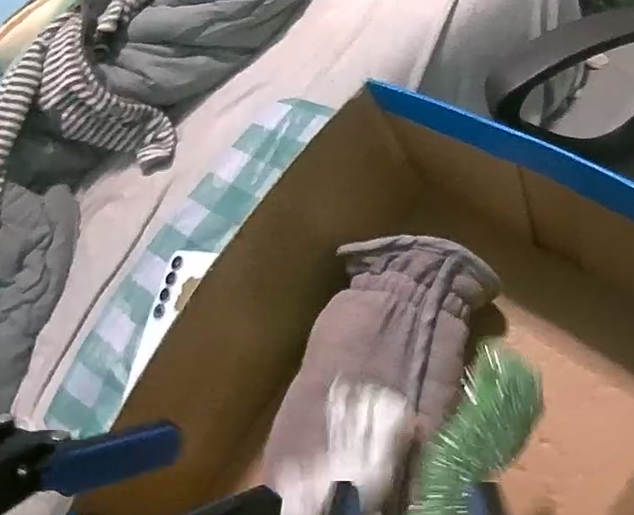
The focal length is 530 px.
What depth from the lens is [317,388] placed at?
10.81 inches

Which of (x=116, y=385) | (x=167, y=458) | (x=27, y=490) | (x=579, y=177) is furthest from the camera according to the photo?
(x=116, y=385)

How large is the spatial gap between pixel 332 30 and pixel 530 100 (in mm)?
463

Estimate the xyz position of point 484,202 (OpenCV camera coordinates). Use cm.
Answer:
(9.9, -3.6, 30.6)

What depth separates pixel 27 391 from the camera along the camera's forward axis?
934 mm

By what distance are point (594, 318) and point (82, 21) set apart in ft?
3.456

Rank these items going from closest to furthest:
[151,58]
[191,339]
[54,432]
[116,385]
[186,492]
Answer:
[54,432] → [191,339] → [186,492] → [116,385] → [151,58]

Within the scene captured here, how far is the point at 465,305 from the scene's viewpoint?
0.897 ft

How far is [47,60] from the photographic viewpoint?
0.937 m

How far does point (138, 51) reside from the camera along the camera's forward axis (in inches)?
37.75

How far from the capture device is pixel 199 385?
29.7 cm

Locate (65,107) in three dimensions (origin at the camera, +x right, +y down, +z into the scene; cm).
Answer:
(-51.0, -32.0, 95.1)

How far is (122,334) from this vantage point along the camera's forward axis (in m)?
0.447

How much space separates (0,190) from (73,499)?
0.897m

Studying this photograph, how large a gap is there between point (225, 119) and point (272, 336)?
0.718 metres

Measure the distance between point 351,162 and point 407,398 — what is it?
0.139 metres

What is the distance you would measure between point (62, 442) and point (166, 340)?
0.367ft

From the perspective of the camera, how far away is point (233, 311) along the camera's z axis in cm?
29.5

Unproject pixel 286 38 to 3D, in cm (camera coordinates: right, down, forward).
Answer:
(-7.5, -44.0, 99.3)

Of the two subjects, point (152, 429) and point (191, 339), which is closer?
point (152, 429)

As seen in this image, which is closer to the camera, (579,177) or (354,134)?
(579,177)

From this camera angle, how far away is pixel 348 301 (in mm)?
285

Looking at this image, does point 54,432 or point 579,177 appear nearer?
point 54,432
